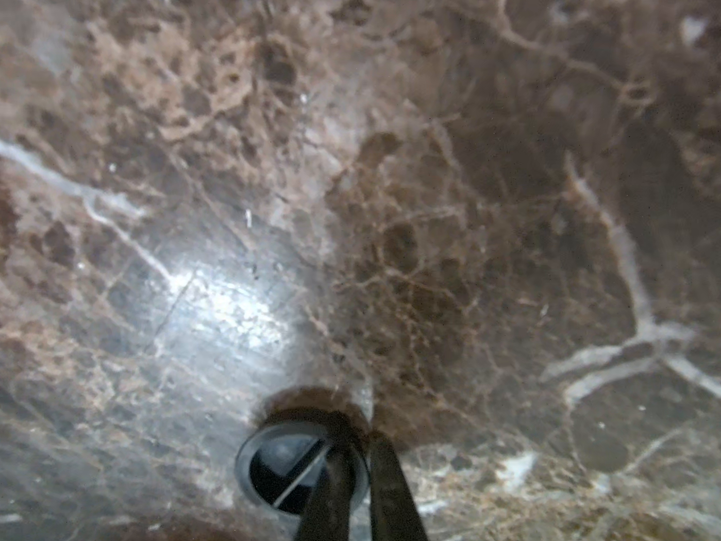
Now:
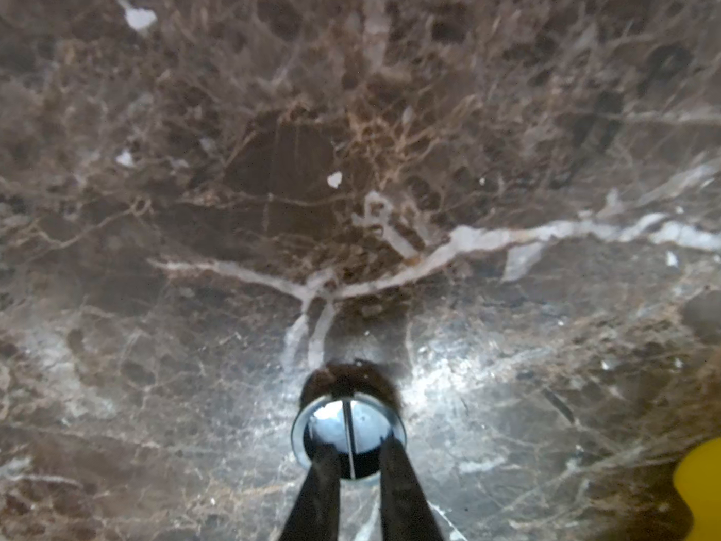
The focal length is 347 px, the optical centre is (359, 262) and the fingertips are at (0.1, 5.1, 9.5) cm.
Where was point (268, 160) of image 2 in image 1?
out of view
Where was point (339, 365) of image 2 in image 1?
[585, 413]
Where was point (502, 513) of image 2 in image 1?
out of view
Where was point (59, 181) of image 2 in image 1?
out of view
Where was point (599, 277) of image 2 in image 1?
out of view
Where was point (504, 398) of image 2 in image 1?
[655, 536]
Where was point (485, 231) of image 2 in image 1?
out of view
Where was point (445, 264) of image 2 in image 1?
out of view
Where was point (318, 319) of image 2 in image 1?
[625, 362]
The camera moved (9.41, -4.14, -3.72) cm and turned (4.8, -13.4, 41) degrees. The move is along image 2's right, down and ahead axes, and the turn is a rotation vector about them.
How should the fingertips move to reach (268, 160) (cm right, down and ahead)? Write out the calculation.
Match in image 1: out of view, so can't triangulate
Depth ≈ 9.0 cm
Right of the camera ≈ -2.4 cm
Down from the camera ≈ -2.5 cm
From the fingertips = (right, down, depth) - fingertips = (-2.4, -2.5, 9.0) - (0.1, 5.1, 9.5) = (-2.5, -7.6, -0.5) cm
Between the fingers? no
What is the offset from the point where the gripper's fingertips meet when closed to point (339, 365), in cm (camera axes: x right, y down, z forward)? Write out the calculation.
Match in image 1: (585, 413)
Lens distortion: small
Corrected for the turn = (585, 413) rotated by (-4.8, 13.4, -41) degrees = (800, 215)
Shift in x = 800 - 339 = 461 px
Pixels from centre = 800 - 359 = 441 px
Depth = (focal length × move right - pixels from centre × move ahead) / shift = (347 × 9.41 - 441 × (-3.72)) / 461 = (3265.27 - (-1640.52)) / 461 = 4905.79 / 461 = 10.6 cm
Right of the camera ≈ -0.6 cm
Down from the camera ≈ 3.0 cm
From the fingertips = (right, down, depth) - fingertips = (-0.6, 3.0, 10.6) - (0.1, 5.1, 9.5) = (-0.7, -2.1, 1.1) cm
Between the fingers? no
